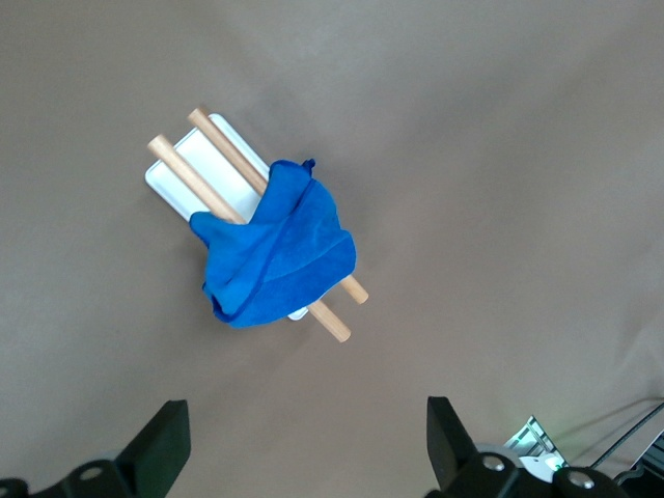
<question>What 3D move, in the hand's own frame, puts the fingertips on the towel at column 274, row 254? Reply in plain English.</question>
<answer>Measured from the fingertips in gripper coordinates, the towel at column 274, row 254 lies 3.9 cm to the left, 4.7 cm up and 16.7 cm forward.</answer>
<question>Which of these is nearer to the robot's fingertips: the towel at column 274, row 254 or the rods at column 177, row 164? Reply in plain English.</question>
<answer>The fingertips lie closer to one of the towel at column 274, row 254 and the rods at column 177, row 164: the towel.</answer>
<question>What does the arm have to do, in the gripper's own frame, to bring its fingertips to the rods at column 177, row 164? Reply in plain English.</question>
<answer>Using the gripper's own axes, the move from the fingertips to the rods at column 177, row 164 is 11.3 cm to the left, 11.8 cm up and 15.9 cm forward.</answer>
